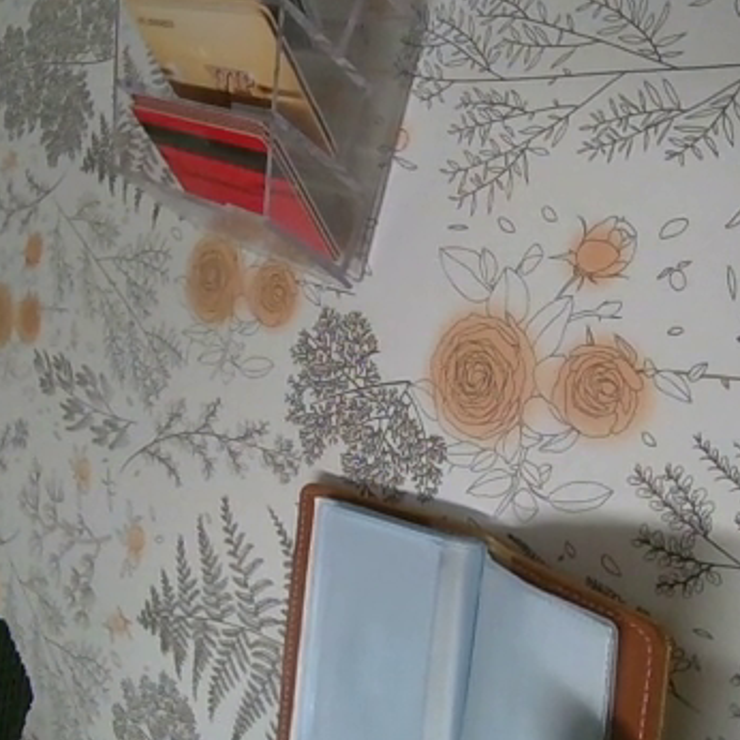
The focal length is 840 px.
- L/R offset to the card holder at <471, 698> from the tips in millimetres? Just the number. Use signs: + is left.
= -14
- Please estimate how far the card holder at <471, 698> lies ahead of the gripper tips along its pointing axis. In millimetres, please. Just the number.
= 106
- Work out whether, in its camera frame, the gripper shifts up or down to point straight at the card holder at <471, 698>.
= down
